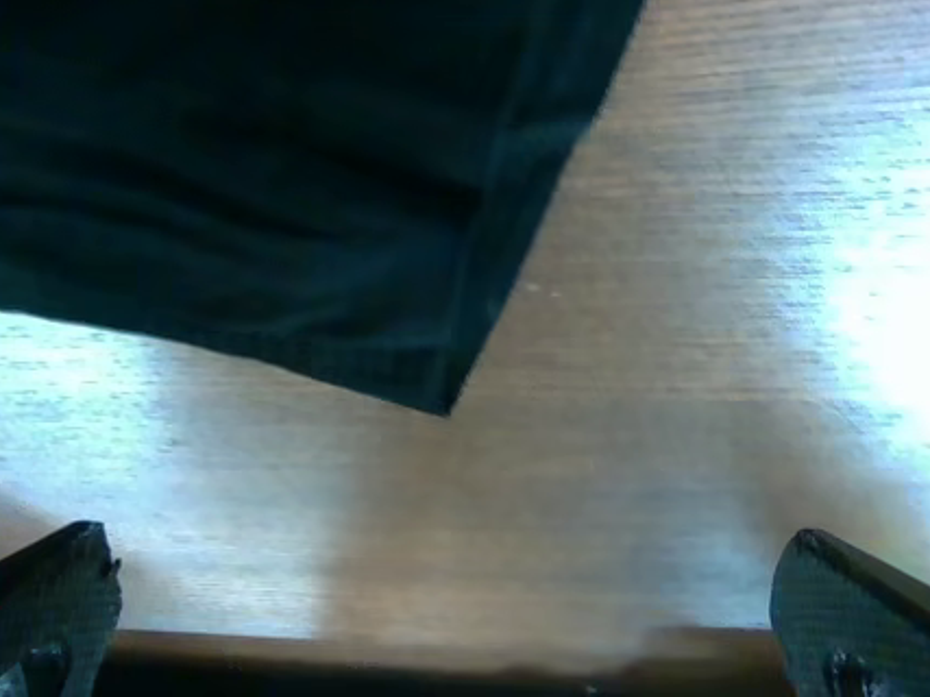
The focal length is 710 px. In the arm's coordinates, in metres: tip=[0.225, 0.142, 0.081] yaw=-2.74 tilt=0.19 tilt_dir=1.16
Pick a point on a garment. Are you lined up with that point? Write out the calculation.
Garment: pixel (197, 129)
Spot straight below the gripper: (500, 245)
Offset right in the picture ≈ -0.074 m
Offset up in the picture ≈ 0.025 m
Picture right, in the arm's axes = (cos(yaw), sin(yaw)) = (cos(-2.74), sin(-2.74)) = (-0.920, -0.391)
Picture up, in the arm's axes = (-sin(yaw), cos(yaw)) = (0.391, -0.920)
Move = offset right × picture right + offset up × picture up = -0.074 × (-0.920, -0.391) + 0.025 × (0.391, -0.920) = (0.078, 0.006) m
Goal = tip + move = (0.225, 0.142) + (0.078, 0.006) = (0.303, 0.148) m
Length of the move = √(0.078² + 0.006²) = 0.078 m
Lined up (within 0.02 m)? 0.078 ≥ 0.02, so no
